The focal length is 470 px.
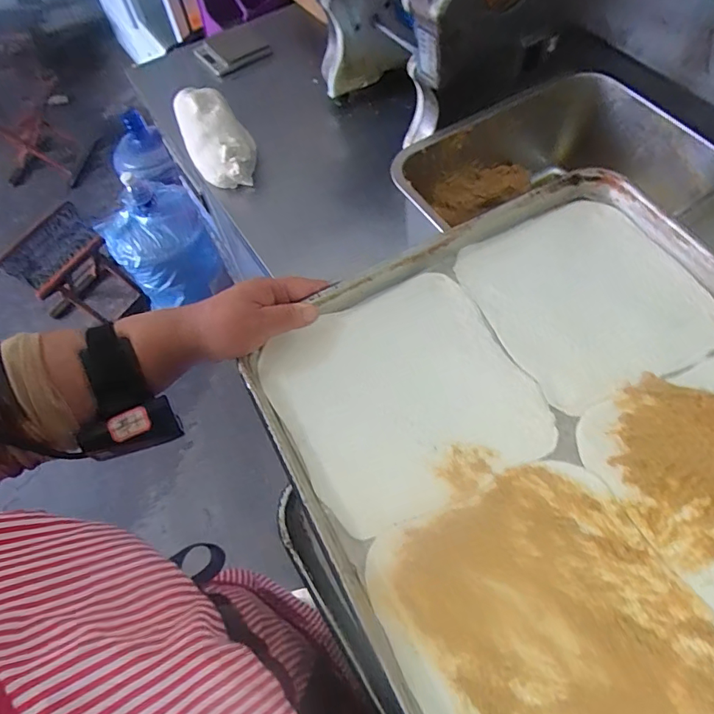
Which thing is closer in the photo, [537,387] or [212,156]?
[537,387]

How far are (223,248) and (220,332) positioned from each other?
0.85m

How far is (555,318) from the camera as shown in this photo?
1.343 ft

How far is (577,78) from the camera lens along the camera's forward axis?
0.62 m

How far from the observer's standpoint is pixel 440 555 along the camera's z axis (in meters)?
0.33

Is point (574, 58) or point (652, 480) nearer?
point (652, 480)

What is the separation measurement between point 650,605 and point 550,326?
0.21 meters

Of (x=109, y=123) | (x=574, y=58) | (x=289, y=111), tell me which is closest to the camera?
(x=574, y=58)

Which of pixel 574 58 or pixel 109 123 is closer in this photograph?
pixel 574 58

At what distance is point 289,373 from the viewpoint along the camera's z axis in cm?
40.5

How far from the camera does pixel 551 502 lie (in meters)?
0.34

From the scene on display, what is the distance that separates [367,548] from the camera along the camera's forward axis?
1.094 feet

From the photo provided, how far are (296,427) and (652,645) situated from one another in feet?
0.91

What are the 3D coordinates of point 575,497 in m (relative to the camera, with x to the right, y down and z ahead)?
(0.158, 0.101, 0.341)

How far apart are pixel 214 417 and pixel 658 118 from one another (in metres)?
1.24

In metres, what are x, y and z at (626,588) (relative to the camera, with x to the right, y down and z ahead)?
(0.180, 0.154, 0.315)

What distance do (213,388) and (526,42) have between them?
1.12 m

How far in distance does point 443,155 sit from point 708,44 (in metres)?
0.59

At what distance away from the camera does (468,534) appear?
334mm

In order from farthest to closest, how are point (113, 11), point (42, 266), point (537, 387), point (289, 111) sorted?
1. point (113, 11)
2. point (42, 266)
3. point (289, 111)
4. point (537, 387)

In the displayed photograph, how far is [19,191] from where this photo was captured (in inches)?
65.87

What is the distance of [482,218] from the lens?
44.2 cm

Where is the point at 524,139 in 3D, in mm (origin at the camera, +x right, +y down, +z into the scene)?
(239, -311, 674)
